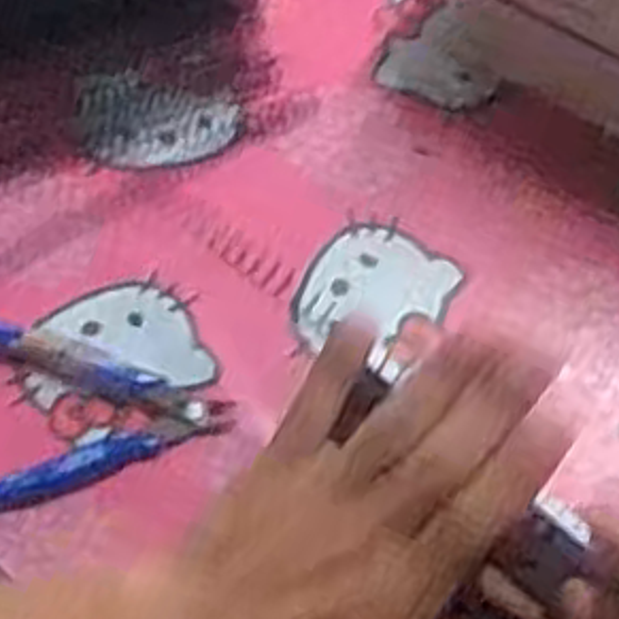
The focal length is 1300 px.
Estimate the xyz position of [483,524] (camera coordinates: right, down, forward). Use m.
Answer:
(0.054, 0.066, 0.404)

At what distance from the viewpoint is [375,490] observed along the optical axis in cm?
41.6

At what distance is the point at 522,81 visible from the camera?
0.676 m

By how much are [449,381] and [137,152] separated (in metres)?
0.285

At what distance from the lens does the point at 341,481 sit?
422 mm

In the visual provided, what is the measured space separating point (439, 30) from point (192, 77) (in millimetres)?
134

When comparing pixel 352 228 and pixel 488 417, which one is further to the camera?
pixel 352 228

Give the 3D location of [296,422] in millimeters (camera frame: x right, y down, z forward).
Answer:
(-4, 37, 429)

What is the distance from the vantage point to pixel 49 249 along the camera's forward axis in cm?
61.5

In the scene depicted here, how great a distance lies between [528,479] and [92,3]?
38.2 cm

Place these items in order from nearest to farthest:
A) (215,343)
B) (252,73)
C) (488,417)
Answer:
(488,417), (215,343), (252,73)

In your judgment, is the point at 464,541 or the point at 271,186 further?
the point at 271,186

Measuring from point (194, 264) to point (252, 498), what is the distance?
0.675 feet

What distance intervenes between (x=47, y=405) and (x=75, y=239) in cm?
8.5

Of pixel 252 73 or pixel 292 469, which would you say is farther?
pixel 252 73

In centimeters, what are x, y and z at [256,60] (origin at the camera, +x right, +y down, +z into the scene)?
(-2.7, -12.8, 66.9)

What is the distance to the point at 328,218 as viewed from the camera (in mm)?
635

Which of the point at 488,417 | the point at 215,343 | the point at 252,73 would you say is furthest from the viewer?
the point at 252,73

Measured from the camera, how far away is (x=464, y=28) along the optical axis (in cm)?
68.8

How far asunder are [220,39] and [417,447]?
0.330 meters

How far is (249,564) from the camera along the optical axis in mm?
428

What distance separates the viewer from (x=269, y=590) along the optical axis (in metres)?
0.424

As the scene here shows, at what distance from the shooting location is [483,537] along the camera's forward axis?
0.406 m
